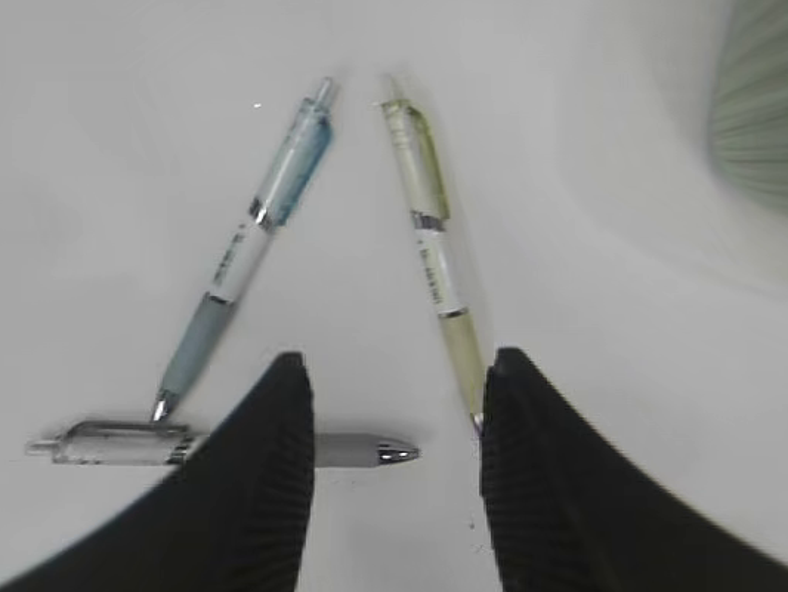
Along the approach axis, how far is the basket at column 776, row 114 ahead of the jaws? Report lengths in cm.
Projected onto the approach axis, the distance from the fingertips to the basket at column 776, row 114 comes to 9.8 centimeters.
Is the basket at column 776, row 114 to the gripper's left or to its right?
In the photo, the basket at column 776, row 114 is found to the right of the gripper.
